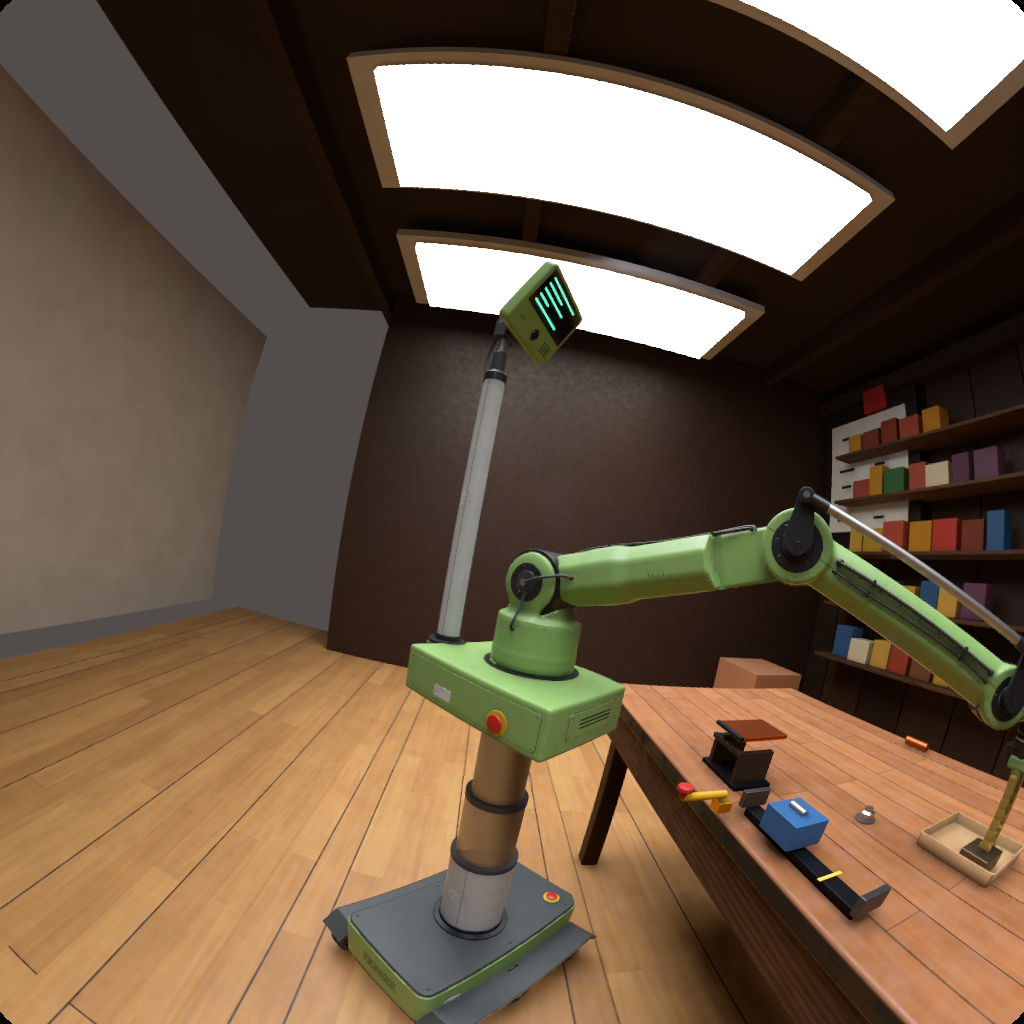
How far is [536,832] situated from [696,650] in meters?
2.768

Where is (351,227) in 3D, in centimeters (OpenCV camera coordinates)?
(-119.3, -211.5, 257.1)

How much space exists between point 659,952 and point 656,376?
4.241 metres

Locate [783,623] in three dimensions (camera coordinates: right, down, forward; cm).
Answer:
(284.1, 116.7, 379.7)

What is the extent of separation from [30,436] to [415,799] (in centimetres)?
328.2

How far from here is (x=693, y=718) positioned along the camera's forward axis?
1139 millimetres

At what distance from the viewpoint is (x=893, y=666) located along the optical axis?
2.328m

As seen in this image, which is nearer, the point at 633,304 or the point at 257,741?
the point at 257,741

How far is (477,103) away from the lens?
1.369 metres

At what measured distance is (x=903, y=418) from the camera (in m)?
2.568

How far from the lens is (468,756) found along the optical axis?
218.5cm

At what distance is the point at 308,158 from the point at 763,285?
11.379ft

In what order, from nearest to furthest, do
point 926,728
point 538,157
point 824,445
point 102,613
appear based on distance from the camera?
point 538,157
point 926,728
point 102,613
point 824,445

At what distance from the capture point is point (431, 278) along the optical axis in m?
3.045

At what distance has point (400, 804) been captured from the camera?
5.176 feet

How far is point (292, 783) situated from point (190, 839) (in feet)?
2.039

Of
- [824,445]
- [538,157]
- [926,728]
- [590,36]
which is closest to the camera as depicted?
[590,36]

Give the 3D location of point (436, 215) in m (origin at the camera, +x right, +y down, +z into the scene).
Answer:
(-0.560, -2.198, 2.645)

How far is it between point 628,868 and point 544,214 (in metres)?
3.739

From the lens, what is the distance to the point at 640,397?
388.4 centimetres

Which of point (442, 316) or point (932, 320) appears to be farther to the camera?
point (442, 316)

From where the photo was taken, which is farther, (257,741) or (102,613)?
(102,613)

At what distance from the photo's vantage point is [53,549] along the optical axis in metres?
1.836
